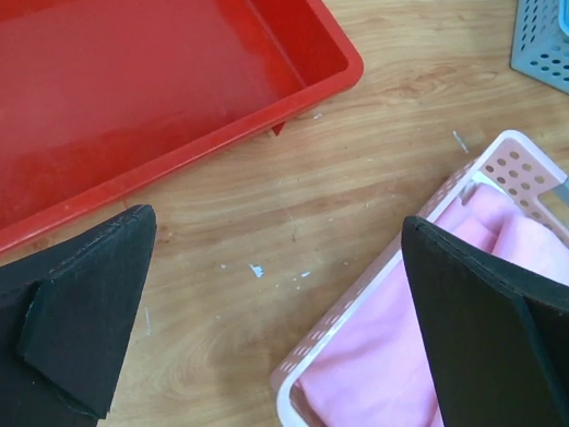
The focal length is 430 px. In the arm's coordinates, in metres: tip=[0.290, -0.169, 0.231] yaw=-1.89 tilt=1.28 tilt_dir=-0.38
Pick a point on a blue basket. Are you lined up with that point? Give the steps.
Blue basket: pixel (557, 52)
Spot straight below the gripper: (225, 293)
Gap right in the image ~ 0.330 m
Gap up in the image ~ 0.252 m
Image right, in the arm's axes = (cos(yaw), sin(yaw)) = (cos(-1.89), sin(-1.89)) = (-0.314, -0.949)
Image up, in the arm's axes = (-sin(yaw), cos(yaw)) = (0.949, -0.314)
Move = gap right * image right + gap up * image up = 0.330 * (-0.314, -0.949) + 0.252 * (0.949, -0.314) = (0.136, -0.392) m
Target = tip + move = (0.290, -0.169) + (0.136, -0.392) = (0.426, -0.561) m
Distance to move = sqrt(0.136**2 + (-0.392)**2) = 0.415 m
Lined up (within 0.02 m)? 0.415 >= 0.02, so no
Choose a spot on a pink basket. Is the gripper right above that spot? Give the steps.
Pink basket: pixel (513, 162)
Spot straight below the gripper: (225, 293)
Gap right in the image ~ 0.235 m
Gap up in the image ~ 0.111 m
Image right, in the arm's axes = (cos(yaw), sin(yaw)) = (cos(-1.89), sin(-1.89)) = (-0.314, -0.949)
Image up, in the arm's axes = (-sin(yaw), cos(yaw)) = (0.949, -0.314)
Move = gap right * image right + gap up * image up = 0.235 * (-0.314, -0.949) + 0.111 * (0.949, -0.314) = (0.032, -0.258) m
Target = tip + move = (0.290, -0.169) + (0.032, -0.258) = (0.322, -0.427) m
Distance to move = sqrt(0.032**2 + (-0.258)**2) = 0.260 m
Lined up (within 0.02 m)? 0.260 >= 0.02, so no
